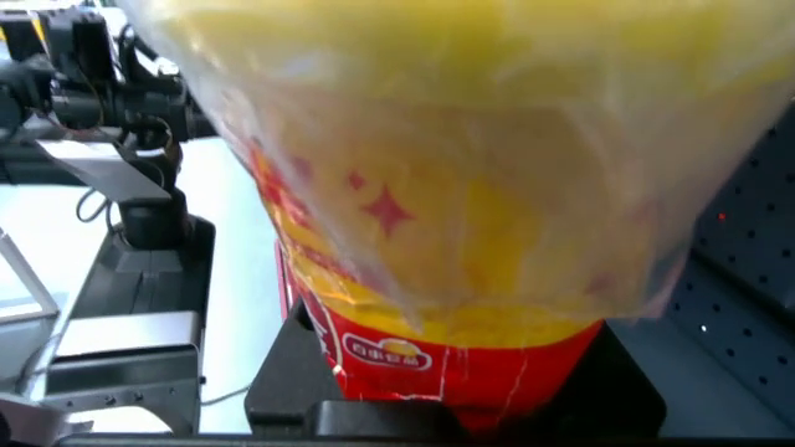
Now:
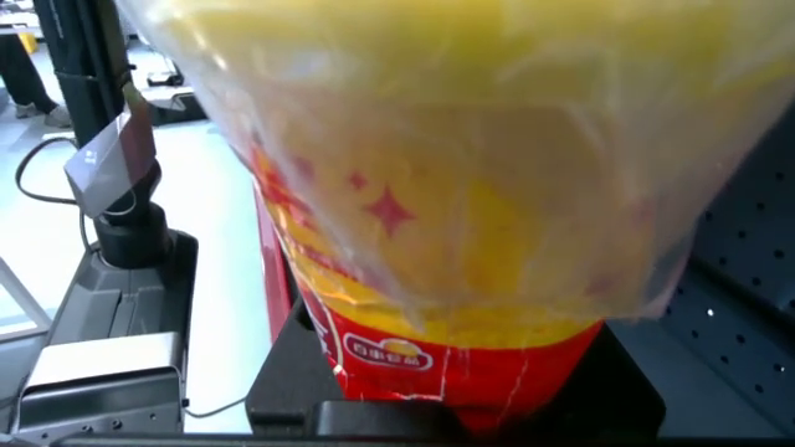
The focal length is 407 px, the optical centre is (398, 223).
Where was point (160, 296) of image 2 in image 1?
[179, 277]
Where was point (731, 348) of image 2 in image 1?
[737, 341]
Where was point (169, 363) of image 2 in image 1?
[188, 340]
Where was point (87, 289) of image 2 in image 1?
[109, 268]
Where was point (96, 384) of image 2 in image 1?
[117, 357]
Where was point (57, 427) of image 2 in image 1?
[81, 396]
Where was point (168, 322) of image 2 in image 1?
[187, 302]
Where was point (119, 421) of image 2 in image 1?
[140, 394]
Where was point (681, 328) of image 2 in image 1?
[689, 323]
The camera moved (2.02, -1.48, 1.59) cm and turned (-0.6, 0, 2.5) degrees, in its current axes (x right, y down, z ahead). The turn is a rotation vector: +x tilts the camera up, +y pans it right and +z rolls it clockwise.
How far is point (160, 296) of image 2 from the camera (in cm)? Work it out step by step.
Match in image 1: (179, 277)
Lens distortion: small
Corrected for the turn = (179, 277) rotated by (0.6, 0, -2.5) degrees = (182, 282)
Shift in x = 182 − 160 = 22 px
Pixels from centre = 182 − 398 = -216 px
Depth = (focal length × move right − pixels from centre × move ahead) ÷ shift = (407 × 2.02 − (-216) × 1.59) ÷ 22 = (822.14 − (-343.44)) ÷ 22 = 1165.58 ÷ 22 = 53.0 cm
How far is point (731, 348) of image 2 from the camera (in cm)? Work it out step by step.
Match in image 1: (737, 341)
Lens distortion: small
Corrected for the turn = (737, 341) rotated by (0.6, 0, -2.5) degrees = (741, 322)
Shift in y = 322 − 348 = -26 px
Pixels from centre = 322 − 223 = 99 px
Depth = (focal length × move down − pixels from centre × move ahead) ÷ shift = (407 × (-1.48) − 99 × 1.59) ÷ (-26) = (-602.36 − 157.41) ÷ (-26) = -759.77 ÷ (-26) = 29.2 cm
